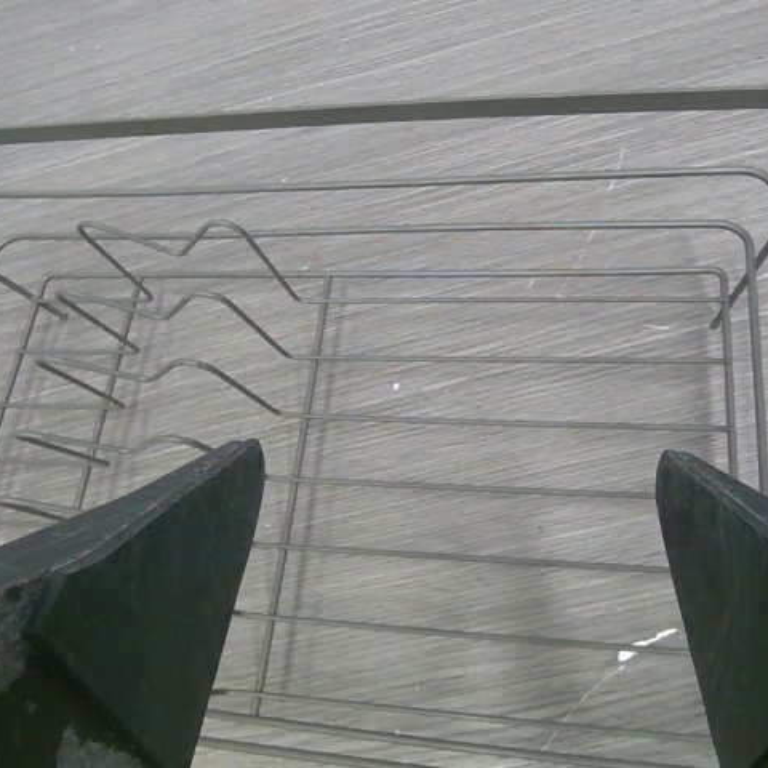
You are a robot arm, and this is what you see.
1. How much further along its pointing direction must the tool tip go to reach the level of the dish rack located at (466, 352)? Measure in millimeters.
153
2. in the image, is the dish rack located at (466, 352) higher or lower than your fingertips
higher
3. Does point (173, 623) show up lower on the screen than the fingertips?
yes
